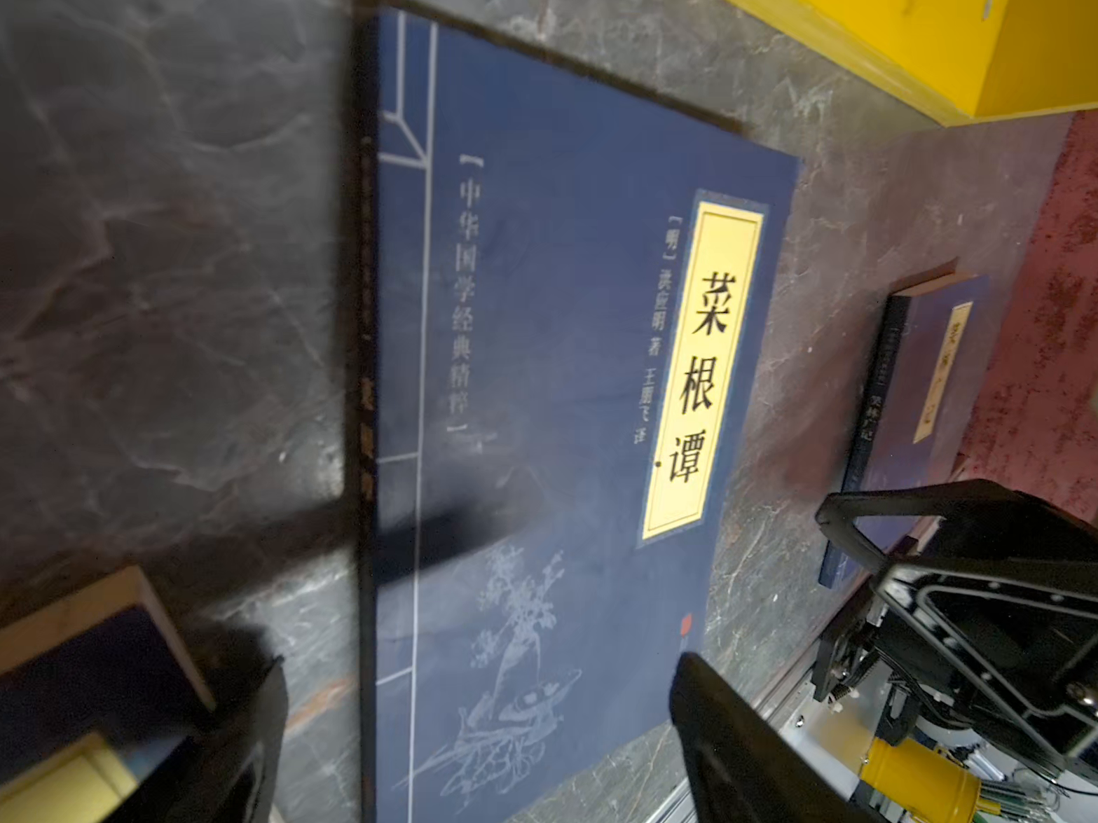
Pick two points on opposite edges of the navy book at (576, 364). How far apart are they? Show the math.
True size ≈ 18.9 cm
Edge pixels: (574, 773), (579, 75)
Size in pixels = √((579 - 574)² + (773 - 75)²) = 698 px
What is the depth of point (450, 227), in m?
0.086
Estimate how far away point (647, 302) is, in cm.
12.1
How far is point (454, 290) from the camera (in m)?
0.089
